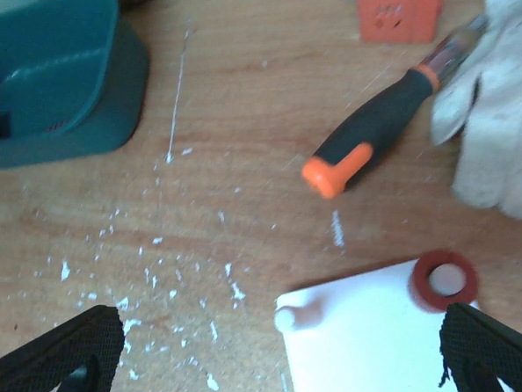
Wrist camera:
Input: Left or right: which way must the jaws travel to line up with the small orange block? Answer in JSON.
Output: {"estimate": "right"}
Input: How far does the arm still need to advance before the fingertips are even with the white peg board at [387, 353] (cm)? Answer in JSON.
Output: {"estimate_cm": 7.3}
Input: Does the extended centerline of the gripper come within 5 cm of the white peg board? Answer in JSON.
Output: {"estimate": false}
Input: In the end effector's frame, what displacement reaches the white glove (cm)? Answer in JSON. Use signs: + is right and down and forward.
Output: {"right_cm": 13.3, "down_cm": -2.2, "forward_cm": 13.3}
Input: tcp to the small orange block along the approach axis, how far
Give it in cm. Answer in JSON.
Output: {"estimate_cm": 22.5}
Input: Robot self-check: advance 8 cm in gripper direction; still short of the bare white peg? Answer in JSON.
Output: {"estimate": false}
